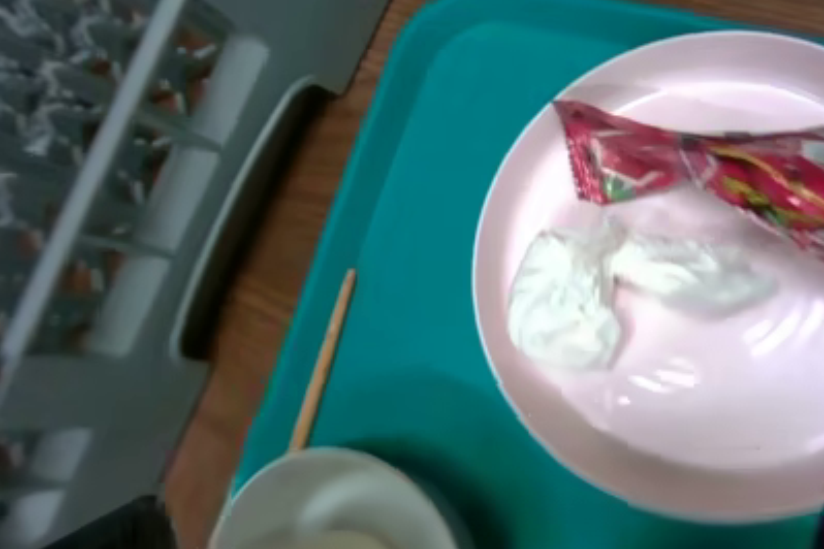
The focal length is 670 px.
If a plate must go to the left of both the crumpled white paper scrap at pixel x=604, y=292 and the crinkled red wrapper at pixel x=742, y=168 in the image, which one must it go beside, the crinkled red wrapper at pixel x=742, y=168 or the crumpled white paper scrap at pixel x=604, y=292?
The crumpled white paper scrap
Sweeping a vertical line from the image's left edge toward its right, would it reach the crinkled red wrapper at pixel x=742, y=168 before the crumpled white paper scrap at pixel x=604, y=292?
No
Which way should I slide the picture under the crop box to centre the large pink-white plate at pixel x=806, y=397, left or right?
Left
